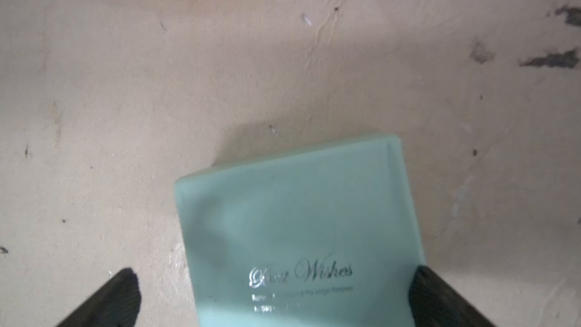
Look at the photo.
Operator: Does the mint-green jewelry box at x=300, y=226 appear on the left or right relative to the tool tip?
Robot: It's right for the mint-green jewelry box at x=300, y=226.
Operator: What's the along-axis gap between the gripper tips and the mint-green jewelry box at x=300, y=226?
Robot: Estimated 19 mm.
